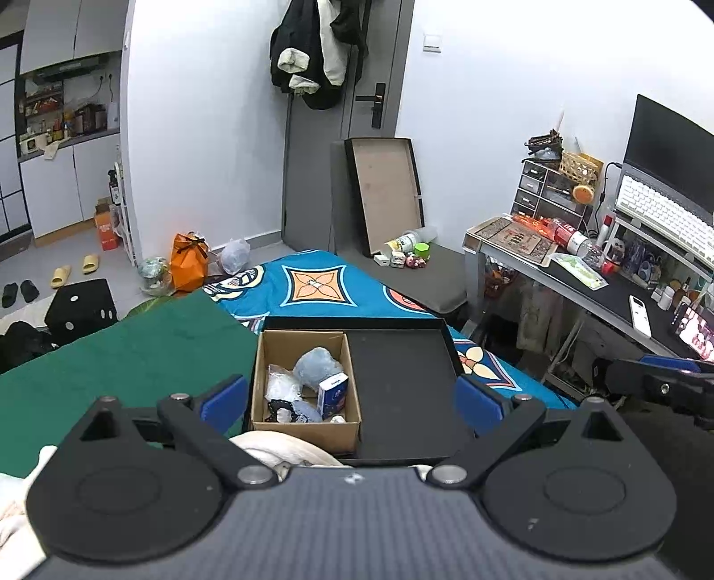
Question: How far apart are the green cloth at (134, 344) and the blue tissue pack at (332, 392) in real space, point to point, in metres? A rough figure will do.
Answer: 0.47 m

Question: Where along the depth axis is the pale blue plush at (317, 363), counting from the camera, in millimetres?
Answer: 526 mm

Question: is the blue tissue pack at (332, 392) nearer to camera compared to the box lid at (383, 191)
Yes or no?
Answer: Yes

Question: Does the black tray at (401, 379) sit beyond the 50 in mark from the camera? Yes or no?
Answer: No

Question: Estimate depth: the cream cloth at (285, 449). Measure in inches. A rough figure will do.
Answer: 16 in

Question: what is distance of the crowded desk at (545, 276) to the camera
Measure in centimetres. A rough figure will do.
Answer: 60 cm

